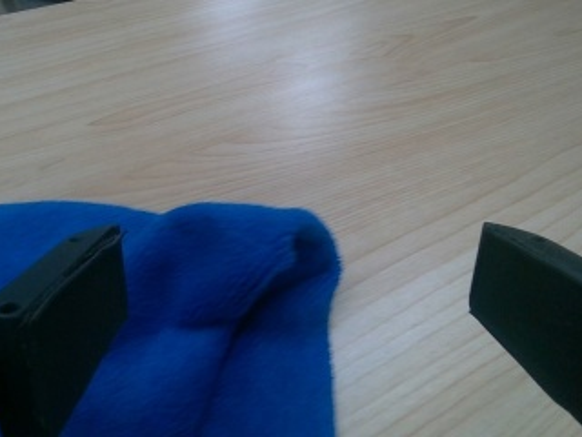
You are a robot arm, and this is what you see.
Q1. Which is farther away in this picture, the blue cloth at (x=233, y=301) or the spot at (x=386, y=263)?
A1. The spot at (x=386, y=263)

Q2. Compute the norm of the vector from the blue cloth at (x=233, y=301) to the spot at (x=117, y=182). (Unit: cm)
A2. 11.2cm

Q3. Depth estimate for the spot at (x=453, y=217), please. (Unit: cm)
A3. 21.1cm

Q4. How far away from the viewer does the spot at (x=117, y=182) sit in cm?
A4. 20.9cm

